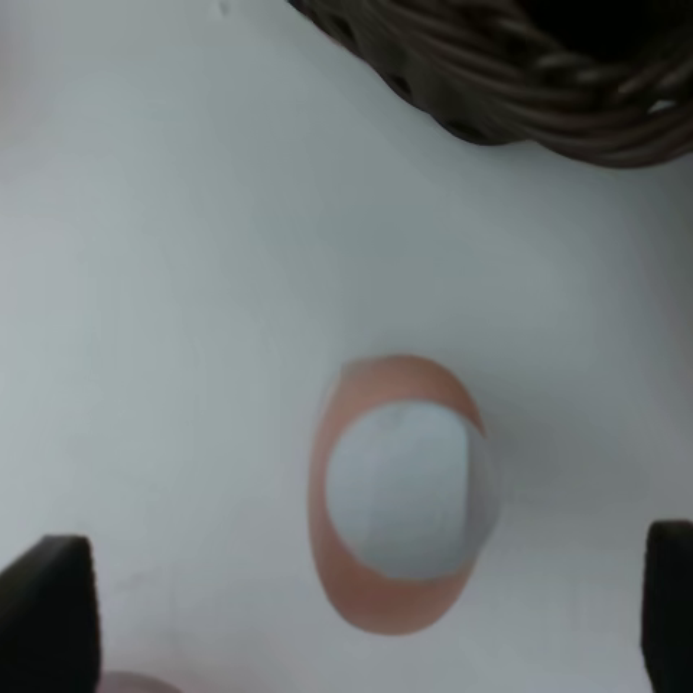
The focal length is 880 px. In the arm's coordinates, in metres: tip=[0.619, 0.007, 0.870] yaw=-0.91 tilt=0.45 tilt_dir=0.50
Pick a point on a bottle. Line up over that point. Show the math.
Bottle: pixel (400, 500)
Spot straight below the gripper: (335, 526)
Offset right in the picture ≈ 0.011 m
Offset up in the picture ≈ 0.004 m
Picture right, in the arm's axes = (cos(yaw), sin(yaw)) = (cos(-0.91), sin(-0.91)) = (0.614, -0.790)
Picture up, in the arm's axes = (-sin(yaw), cos(yaw)) = (0.790, 0.614)
Move = offset right × picture right + offset up × picture up = 0.011 × (0.614, -0.790) + 0.004 × (0.790, 0.614) = (0.010, -0.006) m
Goal = tip + move = (0.619, 0.007) + (0.010, -0.006) = (0.629, 0.001) m
Distance to move = √(0.010² + (-0.006)²) = 0.012 m
Lined up before moving (within 0.02 m)? 0.012 < 0.02, so yes
